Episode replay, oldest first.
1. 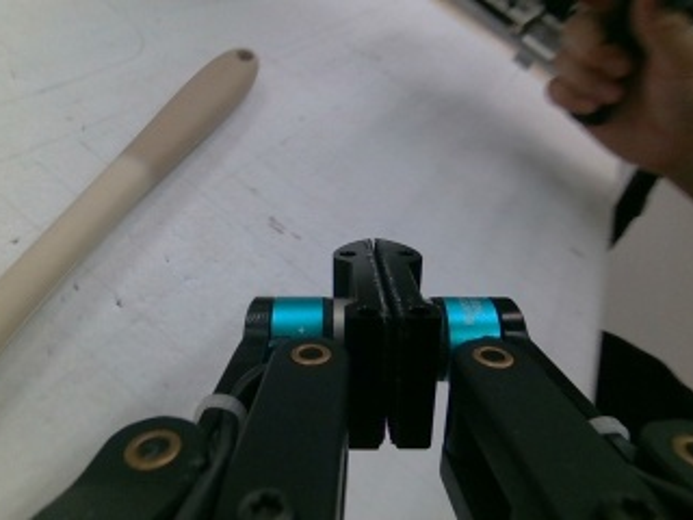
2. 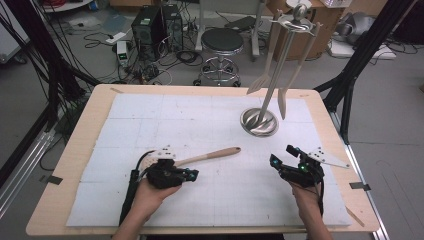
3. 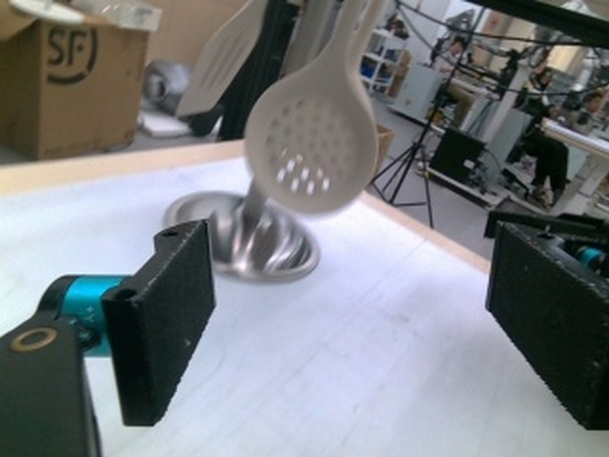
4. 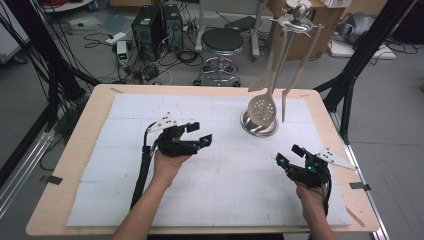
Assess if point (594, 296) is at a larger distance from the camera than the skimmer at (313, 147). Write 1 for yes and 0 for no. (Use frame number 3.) 0
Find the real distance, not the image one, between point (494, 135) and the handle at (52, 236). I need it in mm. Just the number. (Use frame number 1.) 302
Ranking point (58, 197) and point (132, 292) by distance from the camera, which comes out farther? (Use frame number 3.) point (58, 197)
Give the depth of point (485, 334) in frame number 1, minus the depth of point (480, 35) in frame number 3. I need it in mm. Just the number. -3599
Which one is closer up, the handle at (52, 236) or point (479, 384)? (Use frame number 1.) point (479, 384)
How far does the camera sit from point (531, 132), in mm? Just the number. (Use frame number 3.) 3351
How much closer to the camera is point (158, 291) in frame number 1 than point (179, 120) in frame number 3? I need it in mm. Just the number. 2169
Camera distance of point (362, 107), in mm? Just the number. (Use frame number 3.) 290
